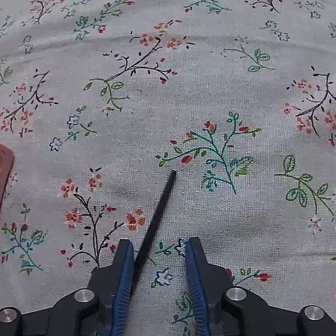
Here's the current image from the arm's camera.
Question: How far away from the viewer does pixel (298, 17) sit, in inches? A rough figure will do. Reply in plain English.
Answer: Looks like 6in.

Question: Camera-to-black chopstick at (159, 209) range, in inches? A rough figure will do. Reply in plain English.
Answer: I'd say 5in.

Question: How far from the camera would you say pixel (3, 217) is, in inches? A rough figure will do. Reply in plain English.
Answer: Approximately 6in.

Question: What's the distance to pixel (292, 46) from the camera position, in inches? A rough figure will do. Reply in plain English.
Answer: Roughly 6in from the viewpoint.

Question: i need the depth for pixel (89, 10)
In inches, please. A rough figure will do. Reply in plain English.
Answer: It's about 7in away.

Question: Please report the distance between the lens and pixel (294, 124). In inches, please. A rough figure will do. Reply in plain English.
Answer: Pixel (294, 124) sits about 5in away.

